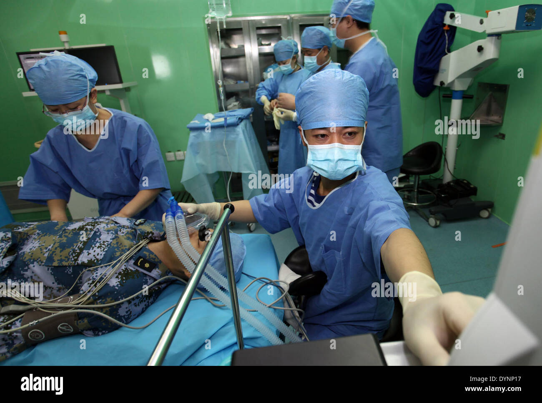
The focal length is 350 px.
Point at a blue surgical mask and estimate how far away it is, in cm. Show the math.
Position in the image: (335, 159)
Endpoints: (307, 157), (364, 161)
Span in the image = √((364 − 307)² + (161 − 157)²) = 57 px
Real span ≈ 15.1 cm
Depth = focal length × real span ÷ span in the image = 350 × 15.1 ÷ 57 = 92.7 cm
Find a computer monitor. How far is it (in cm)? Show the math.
Position in the image: (87, 54)
Endpoints: (18, 57), (117, 64)
Span in the image = √((117 − 18)² + (64 − 57)²) = 99 px
Real span ≈ 57.9 cm
Depth = focal length × real span ÷ span in the image = 350 × 57.9 ÷ 99 = 204.7 cm
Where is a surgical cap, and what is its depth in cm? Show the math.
Position in the image: (332, 100)
Endpoints: (295, 106), (368, 95)
Span in the image = √((368 − 295)² + (106 − 95)²) = 74 px
Real span ≈ 19.5 cm
Depth = focal length × real span ÷ span in the image = 350 × 19.5 ÷ 74 = 92.2 cm
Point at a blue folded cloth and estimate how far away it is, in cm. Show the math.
Position in the image: (229, 119)
Endpoints: (186, 126), (253, 111)
Span in the image = √((253 − 186)² + (126 − 111)²) = 69 px
Real span ≈ 41.2 cm
Depth = focal length × real span ÷ span in the image = 350 × 41.2 ÷ 69 = 209.0 cm
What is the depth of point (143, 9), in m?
2.197
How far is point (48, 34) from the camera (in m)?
2.211
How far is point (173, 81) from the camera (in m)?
2.399
